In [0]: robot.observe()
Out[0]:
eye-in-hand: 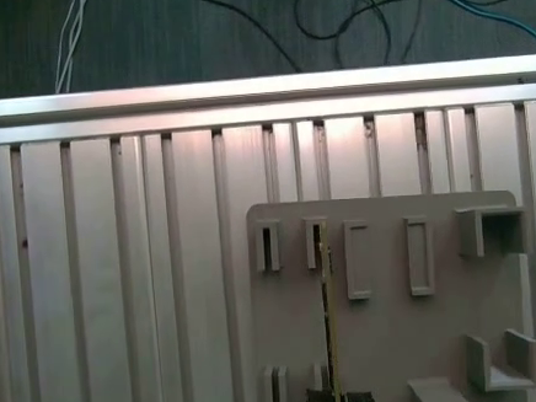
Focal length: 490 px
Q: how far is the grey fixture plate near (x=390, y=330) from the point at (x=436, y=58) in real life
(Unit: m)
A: About 1.016 m.
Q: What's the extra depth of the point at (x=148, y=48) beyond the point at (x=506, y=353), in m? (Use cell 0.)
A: About 0.915 m.
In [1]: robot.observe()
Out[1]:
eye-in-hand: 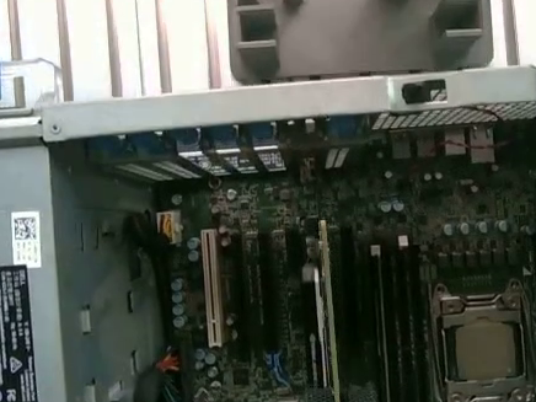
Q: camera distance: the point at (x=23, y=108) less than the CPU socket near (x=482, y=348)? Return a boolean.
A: True
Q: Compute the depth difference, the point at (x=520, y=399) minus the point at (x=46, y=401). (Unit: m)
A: About 0.112 m.
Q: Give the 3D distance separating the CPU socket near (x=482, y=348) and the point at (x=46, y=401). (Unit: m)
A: About 0.285 m.
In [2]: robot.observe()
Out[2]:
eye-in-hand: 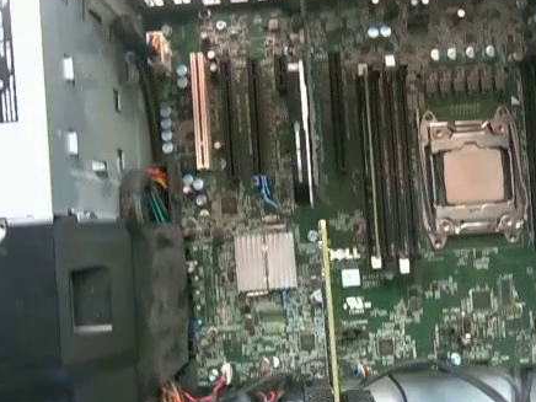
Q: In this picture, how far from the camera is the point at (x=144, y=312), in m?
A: About 0.270 m.
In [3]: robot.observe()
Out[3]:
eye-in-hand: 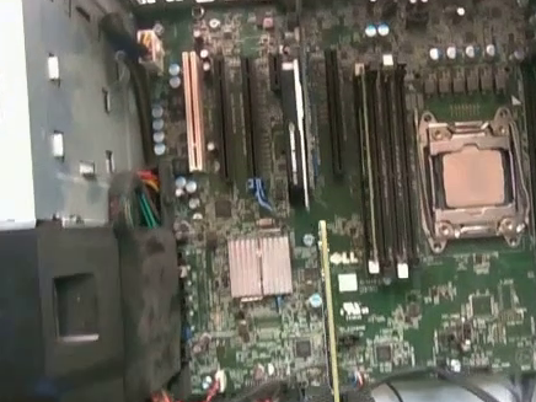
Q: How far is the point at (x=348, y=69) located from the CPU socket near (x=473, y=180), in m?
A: About 0.122 m.
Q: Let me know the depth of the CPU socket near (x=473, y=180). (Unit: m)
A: About 0.340 m.
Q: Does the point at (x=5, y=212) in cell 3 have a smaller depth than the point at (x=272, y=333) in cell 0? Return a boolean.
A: True
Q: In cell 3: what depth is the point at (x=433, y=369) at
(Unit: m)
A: About 0.340 m.
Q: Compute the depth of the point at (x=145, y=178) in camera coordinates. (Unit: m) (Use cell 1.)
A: About 0.343 m.
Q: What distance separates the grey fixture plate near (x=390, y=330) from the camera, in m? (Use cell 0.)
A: About 0.359 m.
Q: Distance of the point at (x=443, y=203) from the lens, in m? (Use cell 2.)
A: About 0.353 m.
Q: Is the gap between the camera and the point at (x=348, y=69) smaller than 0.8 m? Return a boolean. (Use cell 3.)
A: True
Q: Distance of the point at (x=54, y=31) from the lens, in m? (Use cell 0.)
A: About 1.291 m.
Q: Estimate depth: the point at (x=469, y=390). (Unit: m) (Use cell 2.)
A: About 0.352 m.
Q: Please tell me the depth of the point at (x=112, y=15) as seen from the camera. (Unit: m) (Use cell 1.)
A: About 0.409 m.
